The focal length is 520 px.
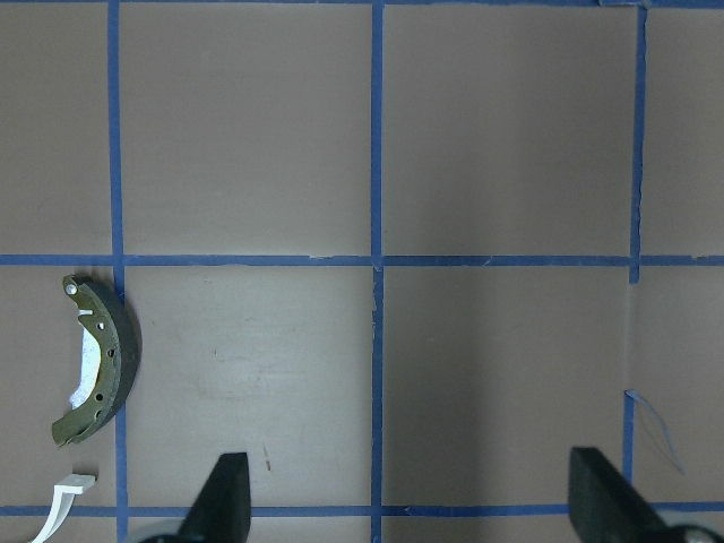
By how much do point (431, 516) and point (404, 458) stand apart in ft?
0.20

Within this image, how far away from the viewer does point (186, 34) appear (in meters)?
0.48

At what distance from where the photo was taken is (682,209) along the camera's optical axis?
493 mm

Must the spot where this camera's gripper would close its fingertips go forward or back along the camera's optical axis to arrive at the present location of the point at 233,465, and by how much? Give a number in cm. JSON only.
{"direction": "back", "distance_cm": 2.4}

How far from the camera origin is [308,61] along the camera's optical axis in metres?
0.48

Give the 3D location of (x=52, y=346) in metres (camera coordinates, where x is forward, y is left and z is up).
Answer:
(0.490, 0.292, -0.068)

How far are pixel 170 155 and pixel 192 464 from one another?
0.29m

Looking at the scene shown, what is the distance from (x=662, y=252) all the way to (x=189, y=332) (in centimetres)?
45.1

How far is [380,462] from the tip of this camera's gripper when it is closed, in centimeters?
36.1

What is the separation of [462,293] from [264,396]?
0.21 metres

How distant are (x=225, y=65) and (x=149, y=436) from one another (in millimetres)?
353

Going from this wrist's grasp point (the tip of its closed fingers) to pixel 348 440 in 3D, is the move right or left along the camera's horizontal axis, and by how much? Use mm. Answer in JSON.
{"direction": "left", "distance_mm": 28}

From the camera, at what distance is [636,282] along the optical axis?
49.6cm

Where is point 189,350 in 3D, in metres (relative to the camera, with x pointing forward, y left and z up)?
(0.492, 0.165, -0.072)

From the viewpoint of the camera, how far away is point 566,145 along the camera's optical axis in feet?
1.60

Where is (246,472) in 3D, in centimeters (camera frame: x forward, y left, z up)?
(14.2, 3.2, -5.4)

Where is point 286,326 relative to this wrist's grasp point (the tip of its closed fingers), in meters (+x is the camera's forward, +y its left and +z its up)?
(0.332, 0.086, 0.008)

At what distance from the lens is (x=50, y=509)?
1.632 ft

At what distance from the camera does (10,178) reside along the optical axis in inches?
18.97

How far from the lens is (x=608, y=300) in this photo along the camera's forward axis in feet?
1.63

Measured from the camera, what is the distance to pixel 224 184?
48.5 cm

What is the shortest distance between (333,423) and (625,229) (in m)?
0.33
